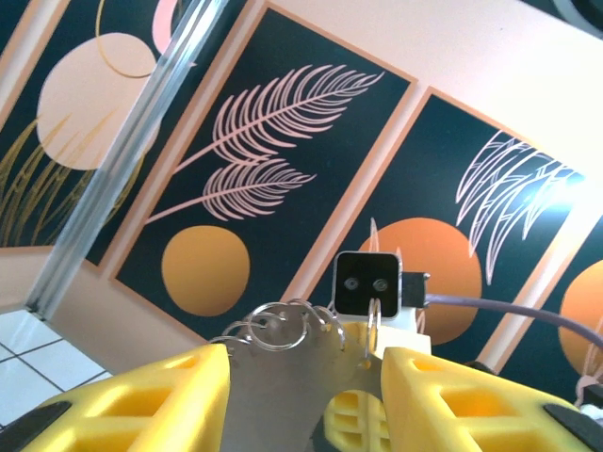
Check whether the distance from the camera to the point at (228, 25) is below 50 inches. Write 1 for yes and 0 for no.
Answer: 1
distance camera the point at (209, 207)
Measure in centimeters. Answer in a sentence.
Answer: Relative to the camera, the point at (209, 207) sits at a depth of 72.0 centimeters.
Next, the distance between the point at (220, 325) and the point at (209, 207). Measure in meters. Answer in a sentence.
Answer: The 3D distance between the point at (220, 325) and the point at (209, 207) comes to 0.228 meters.
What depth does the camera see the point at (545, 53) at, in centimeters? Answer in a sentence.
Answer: From where the picture was taken, the point at (545, 53) is about 63.1 centimeters away.
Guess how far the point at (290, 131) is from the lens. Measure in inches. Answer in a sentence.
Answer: The estimated depth of the point at (290, 131) from the camera is 27.4 inches.
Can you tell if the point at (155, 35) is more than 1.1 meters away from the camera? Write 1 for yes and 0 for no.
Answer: 0
